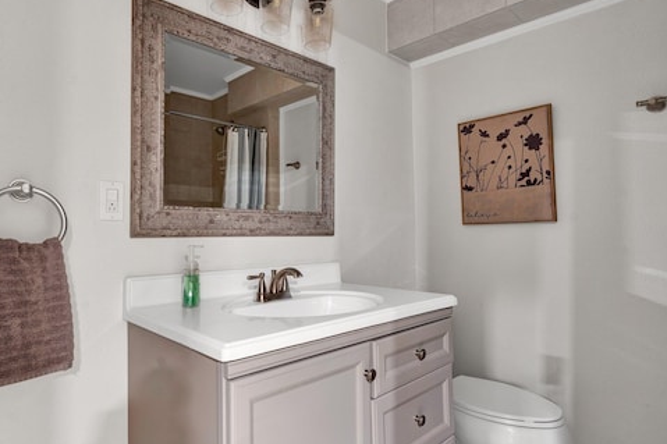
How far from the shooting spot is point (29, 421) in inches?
40.0

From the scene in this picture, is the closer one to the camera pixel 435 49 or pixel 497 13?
pixel 497 13

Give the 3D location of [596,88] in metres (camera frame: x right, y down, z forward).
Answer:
(1.12, -0.57, 1.96)

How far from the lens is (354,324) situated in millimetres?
1149

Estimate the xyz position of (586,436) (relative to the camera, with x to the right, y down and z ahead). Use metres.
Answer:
(1.10, 0.94, 1.94)

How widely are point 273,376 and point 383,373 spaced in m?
0.42

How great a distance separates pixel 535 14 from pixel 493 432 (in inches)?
71.9

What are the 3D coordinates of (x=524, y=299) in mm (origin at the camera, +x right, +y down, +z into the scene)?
(907, 379, 2119)

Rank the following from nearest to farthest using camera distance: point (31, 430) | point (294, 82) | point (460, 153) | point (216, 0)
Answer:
point (31, 430)
point (216, 0)
point (294, 82)
point (460, 153)

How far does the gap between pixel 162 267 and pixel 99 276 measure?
199mm

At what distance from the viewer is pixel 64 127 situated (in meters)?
1.13

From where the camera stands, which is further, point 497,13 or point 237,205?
point 497,13

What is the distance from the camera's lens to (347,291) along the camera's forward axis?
1.66 meters

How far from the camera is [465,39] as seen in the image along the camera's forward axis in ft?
7.46

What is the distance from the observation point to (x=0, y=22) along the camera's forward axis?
1.02 metres

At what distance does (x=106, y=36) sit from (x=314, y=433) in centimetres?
128

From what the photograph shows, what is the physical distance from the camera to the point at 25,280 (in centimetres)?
96

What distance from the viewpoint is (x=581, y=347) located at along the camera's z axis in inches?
77.3

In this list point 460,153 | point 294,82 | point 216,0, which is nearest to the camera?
point 216,0

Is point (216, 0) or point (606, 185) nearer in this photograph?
point (216, 0)

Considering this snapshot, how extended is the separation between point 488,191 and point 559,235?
38 cm

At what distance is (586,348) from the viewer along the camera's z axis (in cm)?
195

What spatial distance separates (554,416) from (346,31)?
1880mm
